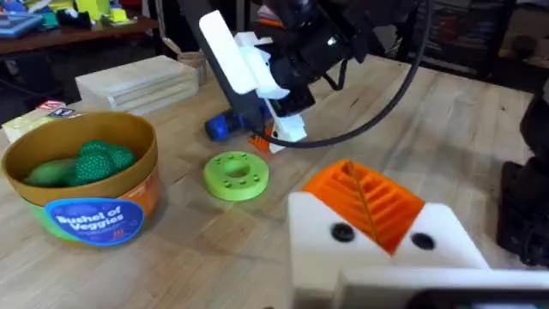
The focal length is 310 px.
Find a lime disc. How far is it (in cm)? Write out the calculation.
Pixel: (235, 172)
Endpoints: (203, 176), (268, 176)
Apparent size = 268 - 203 = 65 px
Actual size ≈ 8.7 cm
Distance from the camera = focal length · actual size / apparent size = 310 · 8.7 / 65 = 41.5 cm
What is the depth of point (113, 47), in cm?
295.1
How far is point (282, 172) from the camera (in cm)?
46.0
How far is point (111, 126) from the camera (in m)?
0.38
